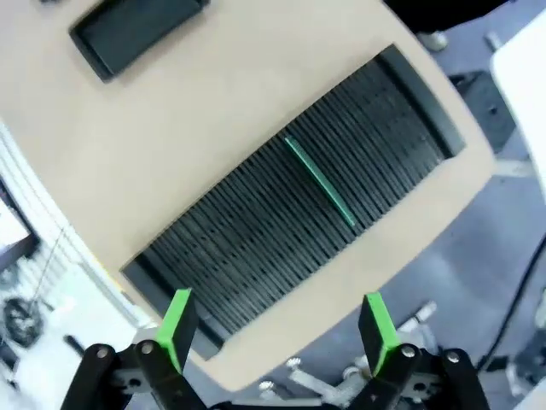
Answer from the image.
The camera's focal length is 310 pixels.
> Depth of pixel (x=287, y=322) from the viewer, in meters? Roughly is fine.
0.44
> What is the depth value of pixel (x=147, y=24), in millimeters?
367
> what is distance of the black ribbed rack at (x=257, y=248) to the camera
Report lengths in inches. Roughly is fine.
16
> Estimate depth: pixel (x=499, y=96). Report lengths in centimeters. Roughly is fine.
88
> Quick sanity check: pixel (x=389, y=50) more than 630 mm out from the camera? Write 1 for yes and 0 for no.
0
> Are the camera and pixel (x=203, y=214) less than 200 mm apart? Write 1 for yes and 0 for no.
0
